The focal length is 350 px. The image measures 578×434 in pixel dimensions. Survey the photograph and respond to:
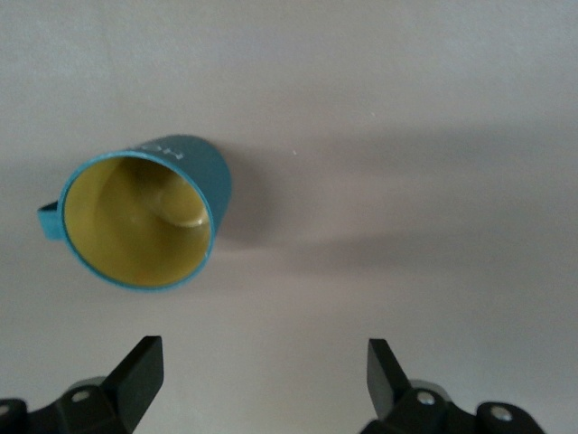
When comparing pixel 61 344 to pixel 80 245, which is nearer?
pixel 80 245

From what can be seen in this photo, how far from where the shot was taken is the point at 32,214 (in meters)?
0.283

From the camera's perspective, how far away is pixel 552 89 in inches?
9.97

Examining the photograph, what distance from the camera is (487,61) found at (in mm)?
246

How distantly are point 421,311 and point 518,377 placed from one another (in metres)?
0.139

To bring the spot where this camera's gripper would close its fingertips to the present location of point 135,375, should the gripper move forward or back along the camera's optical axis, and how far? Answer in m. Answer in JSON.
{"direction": "back", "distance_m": 0.040}

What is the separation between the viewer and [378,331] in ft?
1.077

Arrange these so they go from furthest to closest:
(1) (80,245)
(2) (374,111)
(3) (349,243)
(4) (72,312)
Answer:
1. (4) (72,312)
2. (3) (349,243)
3. (2) (374,111)
4. (1) (80,245)

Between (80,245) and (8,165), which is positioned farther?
(8,165)

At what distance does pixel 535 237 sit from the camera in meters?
0.296

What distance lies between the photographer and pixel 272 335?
329 millimetres

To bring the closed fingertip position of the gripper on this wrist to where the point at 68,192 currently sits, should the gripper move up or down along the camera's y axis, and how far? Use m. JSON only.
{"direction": "up", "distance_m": 0.074}

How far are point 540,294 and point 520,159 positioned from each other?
0.133 metres

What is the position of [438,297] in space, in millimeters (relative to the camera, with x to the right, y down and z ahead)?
(134, 72, 316)

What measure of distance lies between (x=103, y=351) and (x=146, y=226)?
0.157 meters

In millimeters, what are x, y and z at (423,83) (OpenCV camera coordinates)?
(95, -97, 251)

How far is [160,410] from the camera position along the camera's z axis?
36.2 centimetres

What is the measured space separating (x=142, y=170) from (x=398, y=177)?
20.0 cm

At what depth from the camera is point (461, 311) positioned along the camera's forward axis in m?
0.322

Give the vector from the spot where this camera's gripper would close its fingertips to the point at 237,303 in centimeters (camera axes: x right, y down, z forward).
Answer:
(-3.8, 1.7, 15.1)

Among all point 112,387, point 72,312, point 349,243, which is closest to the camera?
point 112,387

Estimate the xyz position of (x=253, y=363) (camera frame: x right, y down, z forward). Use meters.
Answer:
(-0.037, 0.142, 0.341)

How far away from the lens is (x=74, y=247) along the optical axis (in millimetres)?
194

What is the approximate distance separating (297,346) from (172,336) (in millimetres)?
118

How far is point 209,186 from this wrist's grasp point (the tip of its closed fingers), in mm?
98

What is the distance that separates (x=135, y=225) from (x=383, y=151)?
0.634 ft
